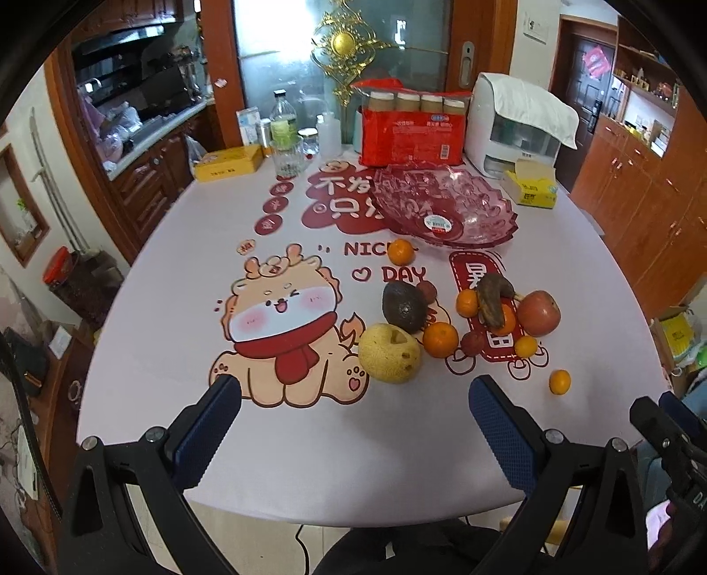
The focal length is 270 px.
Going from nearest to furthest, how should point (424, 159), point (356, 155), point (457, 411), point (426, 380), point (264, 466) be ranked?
1. point (264, 466)
2. point (457, 411)
3. point (426, 380)
4. point (424, 159)
5. point (356, 155)

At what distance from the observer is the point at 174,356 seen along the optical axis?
329 millimetres

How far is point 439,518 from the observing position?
8.49 inches

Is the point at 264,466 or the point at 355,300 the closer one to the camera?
the point at 264,466

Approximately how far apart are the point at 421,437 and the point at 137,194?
1664 mm

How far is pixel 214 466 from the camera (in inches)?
9.72

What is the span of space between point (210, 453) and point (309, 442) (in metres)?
0.221

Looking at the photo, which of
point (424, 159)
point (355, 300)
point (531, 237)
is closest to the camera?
point (355, 300)

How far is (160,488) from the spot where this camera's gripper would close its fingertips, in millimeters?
101

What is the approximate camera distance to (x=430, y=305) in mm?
382

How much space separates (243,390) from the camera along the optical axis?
307 mm

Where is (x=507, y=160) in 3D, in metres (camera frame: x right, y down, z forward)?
(0.405, -0.362, 0.552)

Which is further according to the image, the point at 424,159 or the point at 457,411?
the point at 424,159

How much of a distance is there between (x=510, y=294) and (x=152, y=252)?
689 mm

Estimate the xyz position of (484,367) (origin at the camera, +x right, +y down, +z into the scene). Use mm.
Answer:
(175, 89, 322)

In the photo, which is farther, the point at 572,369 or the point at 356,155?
the point at 356,155

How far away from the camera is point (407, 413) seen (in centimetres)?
29.2

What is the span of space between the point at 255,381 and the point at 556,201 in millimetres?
860

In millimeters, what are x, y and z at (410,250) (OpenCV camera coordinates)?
(91, -76, 409)

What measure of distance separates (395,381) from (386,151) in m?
0.543

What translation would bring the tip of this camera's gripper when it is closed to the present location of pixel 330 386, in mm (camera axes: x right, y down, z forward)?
(-25, 68, 182)

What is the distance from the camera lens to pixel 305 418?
28.9 centimetres

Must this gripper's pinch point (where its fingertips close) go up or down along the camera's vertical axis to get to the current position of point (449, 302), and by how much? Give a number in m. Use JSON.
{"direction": "up", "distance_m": 0.032}

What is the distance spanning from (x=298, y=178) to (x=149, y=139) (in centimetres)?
133.7

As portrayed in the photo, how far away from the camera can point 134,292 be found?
1.312ft

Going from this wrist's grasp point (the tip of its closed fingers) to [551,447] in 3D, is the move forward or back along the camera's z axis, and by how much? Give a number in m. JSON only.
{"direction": "back", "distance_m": 0.074}

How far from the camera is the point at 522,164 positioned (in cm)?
53.1
